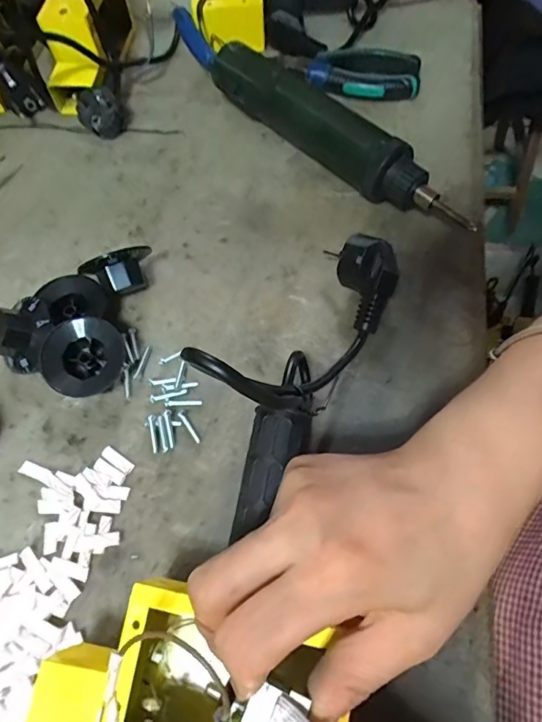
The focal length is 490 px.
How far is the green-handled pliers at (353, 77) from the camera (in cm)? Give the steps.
Edge pixels: (286, 63), (420, 72)
Actual size across the line of sight ≈ 11.3 cm
Apparent size = √((420 − 286)² + (72 − 63)²) = 134 px
Distance from the camera = focal length × actual size ÷ apparent size = 490 × 11.3 ÷ 134 = 41.3 cm
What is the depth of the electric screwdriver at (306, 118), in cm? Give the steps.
Edge pixels: (178, 34), (475, 226)
Actual size across the line of sight ≈ 27.2 cm
Apparent size = √((475 − 178)² + (226 − 34)²) = 354 px
Distance from the camera = focal length × actual size ÷ apparent size = 490 × 27.2 ÷ 354 = 37.6 cm
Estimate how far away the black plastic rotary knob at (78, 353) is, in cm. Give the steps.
Edge pixels: (39, 356), (126, 356)
Actual size across the line of sight ≈ 5.3 cm
Apparent size = 126 − 39 = 87 px
Distance from the camera = focal length × actual size ÷ apparent size = 490 × 5.3 ÷ 87 = 29.9 cm
